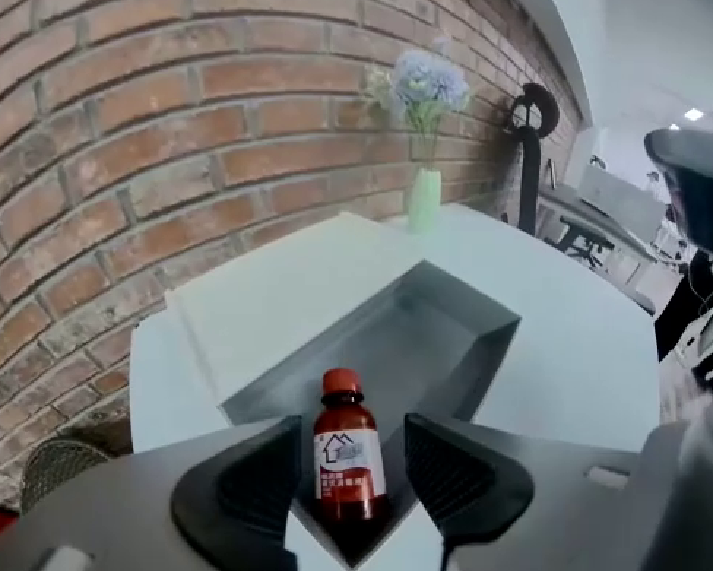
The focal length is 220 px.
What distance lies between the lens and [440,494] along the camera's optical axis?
69 millimetres

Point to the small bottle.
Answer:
[345, 454]

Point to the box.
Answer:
(458, 335)

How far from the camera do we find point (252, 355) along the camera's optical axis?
141 mm

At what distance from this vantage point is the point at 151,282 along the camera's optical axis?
25.1 centimetres

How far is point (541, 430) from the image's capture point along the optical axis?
147 mm

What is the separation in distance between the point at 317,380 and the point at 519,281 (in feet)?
1.162

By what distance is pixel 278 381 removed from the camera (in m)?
0.185

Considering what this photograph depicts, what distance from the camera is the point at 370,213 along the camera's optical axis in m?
0.458

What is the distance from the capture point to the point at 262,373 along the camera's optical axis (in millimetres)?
132

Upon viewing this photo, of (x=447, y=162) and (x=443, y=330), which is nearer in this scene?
(x=443, y=330)

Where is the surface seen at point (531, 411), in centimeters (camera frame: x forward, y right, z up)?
(16.3, 17.4, -12.0)

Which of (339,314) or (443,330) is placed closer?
(339,314)

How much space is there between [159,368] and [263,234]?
0.242m

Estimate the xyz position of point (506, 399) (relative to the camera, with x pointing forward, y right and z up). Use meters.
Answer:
(0.175, 0.149, -0.109)

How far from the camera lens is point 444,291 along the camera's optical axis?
0.788 feet

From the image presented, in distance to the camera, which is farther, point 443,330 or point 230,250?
point 230,250

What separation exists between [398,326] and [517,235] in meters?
0.448

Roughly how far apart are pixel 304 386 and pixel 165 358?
18.8 cm
